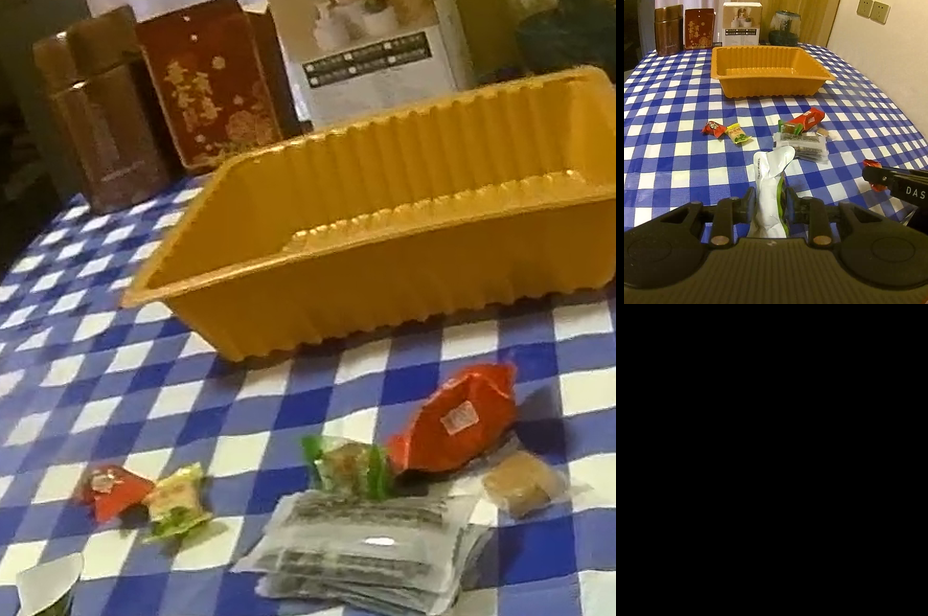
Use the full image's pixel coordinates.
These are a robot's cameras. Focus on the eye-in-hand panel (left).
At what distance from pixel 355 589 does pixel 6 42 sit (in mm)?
917

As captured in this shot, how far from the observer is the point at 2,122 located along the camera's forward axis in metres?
0.968

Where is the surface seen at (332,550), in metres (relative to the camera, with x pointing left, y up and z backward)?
(-0.007, -0.082, -0.259)

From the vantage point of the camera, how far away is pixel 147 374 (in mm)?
471

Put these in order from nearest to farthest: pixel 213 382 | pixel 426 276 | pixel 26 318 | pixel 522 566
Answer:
1. pixel 522 566
2. pixel 426 276
3. pixel 213 382
4. pixel 26 318

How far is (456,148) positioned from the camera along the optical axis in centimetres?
52.9

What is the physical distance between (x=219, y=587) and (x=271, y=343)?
0.530ft

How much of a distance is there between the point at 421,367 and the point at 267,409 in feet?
0.266

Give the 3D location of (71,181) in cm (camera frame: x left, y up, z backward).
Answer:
(32.3, 18.0, -102.0)

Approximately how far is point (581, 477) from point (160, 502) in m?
0.182

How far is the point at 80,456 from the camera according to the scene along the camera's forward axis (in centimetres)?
41.9

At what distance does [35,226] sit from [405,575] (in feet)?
3.038

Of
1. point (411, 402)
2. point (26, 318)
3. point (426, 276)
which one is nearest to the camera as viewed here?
point (411, 402)

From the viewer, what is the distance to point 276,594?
0.278 m

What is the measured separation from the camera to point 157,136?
78.3cm

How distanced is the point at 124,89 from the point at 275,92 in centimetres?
15.0

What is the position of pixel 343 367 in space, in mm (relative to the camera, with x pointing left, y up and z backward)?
(-18, -31, -401)

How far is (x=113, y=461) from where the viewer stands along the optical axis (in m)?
0.405

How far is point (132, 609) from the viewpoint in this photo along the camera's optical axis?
0.303 metres

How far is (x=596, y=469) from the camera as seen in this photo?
27.4cm

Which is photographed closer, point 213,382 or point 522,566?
point 522,566

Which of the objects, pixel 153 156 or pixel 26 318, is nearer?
pixel 26 318

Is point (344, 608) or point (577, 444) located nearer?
point (344, 608)
